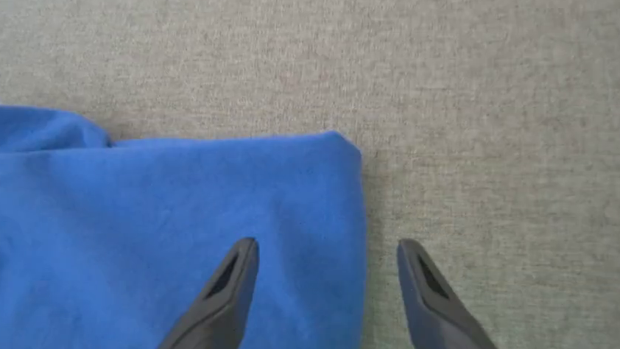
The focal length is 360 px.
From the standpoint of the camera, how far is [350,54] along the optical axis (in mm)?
172

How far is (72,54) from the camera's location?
0.22 meters

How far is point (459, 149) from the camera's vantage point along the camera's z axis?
143 millimetres

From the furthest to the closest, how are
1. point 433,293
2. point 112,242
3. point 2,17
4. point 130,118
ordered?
point 2,17 → point 130,118 → point 112,242 → point 433,293

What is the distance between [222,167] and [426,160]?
0.266 ft

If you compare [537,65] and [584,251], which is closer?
[584,251]

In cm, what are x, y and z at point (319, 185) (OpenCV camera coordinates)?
(0.4, 0.4, 13.8)

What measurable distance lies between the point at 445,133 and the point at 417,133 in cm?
1.1

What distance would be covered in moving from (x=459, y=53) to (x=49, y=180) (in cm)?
18.3

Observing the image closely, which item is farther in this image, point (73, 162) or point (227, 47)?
point (227, 47)

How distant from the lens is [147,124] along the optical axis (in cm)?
18.1

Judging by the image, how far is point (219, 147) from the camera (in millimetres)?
146

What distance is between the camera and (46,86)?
0.690 feet

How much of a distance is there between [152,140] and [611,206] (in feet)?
0.60

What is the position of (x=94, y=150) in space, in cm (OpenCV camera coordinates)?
(-8.9, -1.0, 15.5)

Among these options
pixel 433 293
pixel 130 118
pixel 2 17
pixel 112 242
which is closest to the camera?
pixel 433 293

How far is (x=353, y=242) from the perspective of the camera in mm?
132

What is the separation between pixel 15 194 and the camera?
0.15 metres

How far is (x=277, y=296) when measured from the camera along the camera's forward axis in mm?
126

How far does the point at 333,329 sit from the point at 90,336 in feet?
0.32

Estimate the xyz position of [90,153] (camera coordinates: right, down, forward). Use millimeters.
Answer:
(-91, -9, 155)

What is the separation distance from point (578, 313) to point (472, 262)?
0.04 meters

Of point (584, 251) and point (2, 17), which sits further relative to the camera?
point (2, 17)
